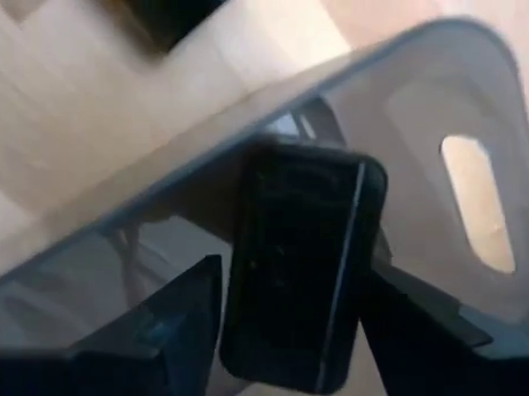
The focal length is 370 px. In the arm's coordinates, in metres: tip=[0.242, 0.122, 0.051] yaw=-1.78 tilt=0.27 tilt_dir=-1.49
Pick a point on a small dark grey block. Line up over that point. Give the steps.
Small dark grey block: at (302, 264)
Spot straight below the gripper: (296, 266)
Gap right in the image ≈ -0.006 m
Gap up in the image ≈ 0.010 m
Image right, in the arm's axes = (cos(yaw), sin(yaw)) = (cos(-1.78), sin(-1.78)) = (-0.208, -0.978)
Image up, in the arm's axes = (-sin(yaw), cos(yaw)) = (0.978, -0.208)
Move = gap right · image right + gap up · image up = -0.006 · (-0.208, -0.978) + 0.010 · (0.978, -0.208) = (0.011, 0.004) m
Goal = tip + move = (0.242, 0.122) + (0.011, 0.004) = (0.253, 0.126) m
Distance to move = √(0.011² + 0.004²) = 0.012 m
Already lined up (within 0.02 m)? 0.012 < 0.02, so yes
